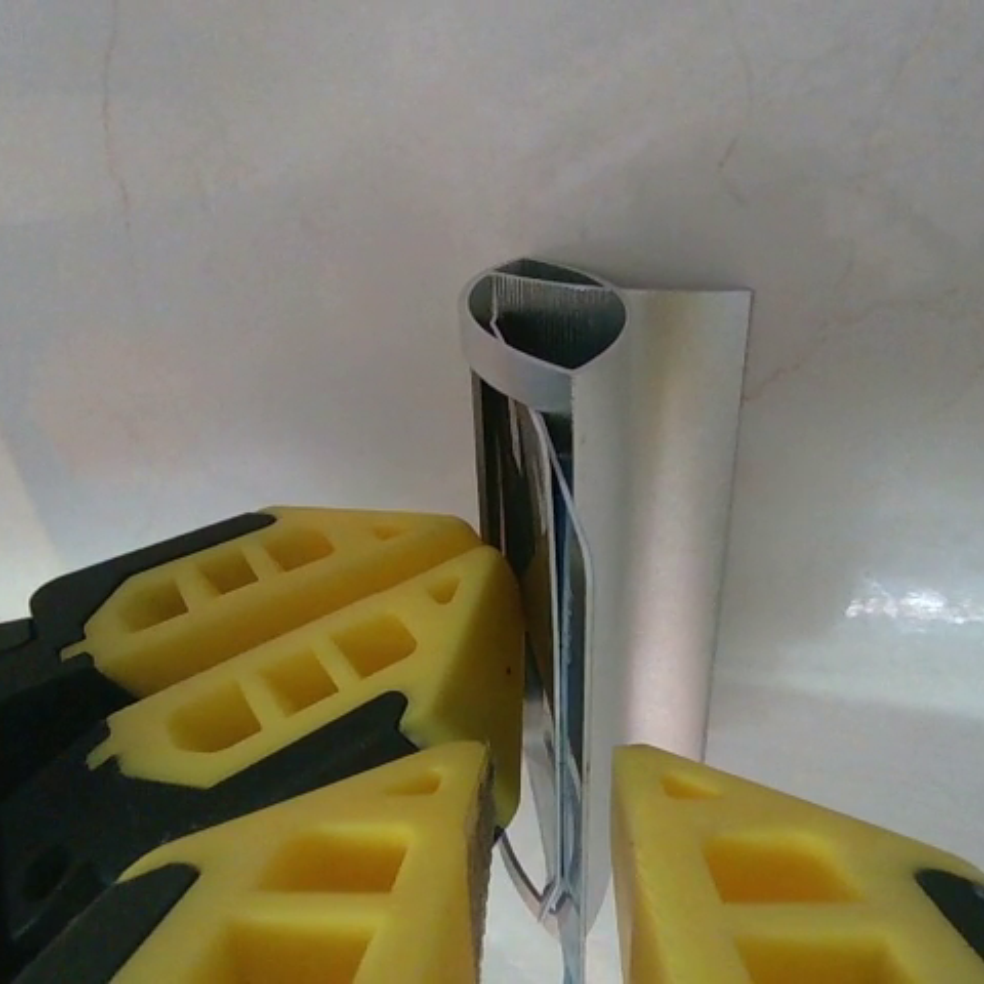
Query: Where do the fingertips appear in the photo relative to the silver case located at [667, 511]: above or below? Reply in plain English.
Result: The fingertips appear below the silver case located at [667, 511] in the photo.
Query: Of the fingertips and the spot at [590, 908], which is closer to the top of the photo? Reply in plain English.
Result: The fingertips are nearer the top of the photo than the spot at [590, 908].
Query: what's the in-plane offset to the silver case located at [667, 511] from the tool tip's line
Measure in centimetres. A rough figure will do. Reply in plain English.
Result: 2 cm to the right and 1 cm up to line up with the silver case located at [667, 511].
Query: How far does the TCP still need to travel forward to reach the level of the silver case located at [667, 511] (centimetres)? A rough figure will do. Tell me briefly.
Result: Still 4 cm.
